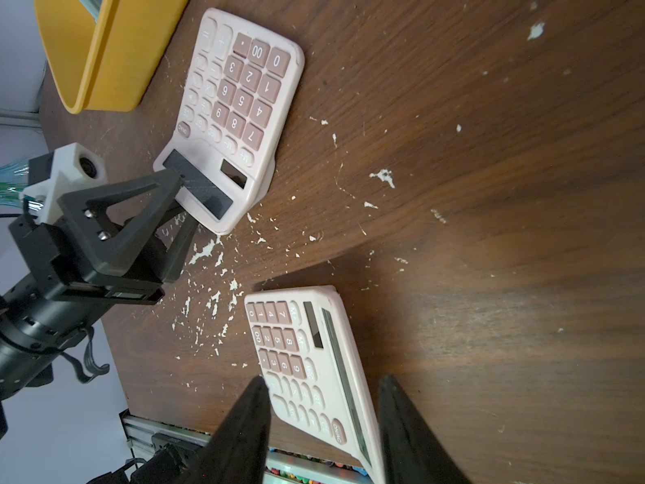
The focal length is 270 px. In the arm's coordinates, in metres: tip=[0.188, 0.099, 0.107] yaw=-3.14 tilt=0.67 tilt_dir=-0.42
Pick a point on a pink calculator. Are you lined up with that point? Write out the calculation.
Pink calculator: at (237, 106)
Going straight down, the gripper lands at: (414, 296)
Error right in the image ≈ -0.139 m
Error up in the image ≈ 0.119 m
Image right, in the arm's axes = (cos(yaw), sin(yaw)) = (cos(-3.14), sin(-3.14)) = (-1.000, -0.002)
Image up, in the arm's axes = (-sin(yaw), cos(yaw)) = (0.002, -1.000)
Move = error right · image right + error up · image up = -0.139 · (-1.000, -0.002) + 0.119 · (0.002, -1.000) = (0.139, -0.119) m
New position = tip + move = (0.188, 0.099) + (0.139, -0.119) = (0.327, -0.020) m
Length of the move = √(0.139² + (-0.119)²) = 0.183 m
Lined up (within 0.02 m)? 0.183 ≥ 0.02, so no
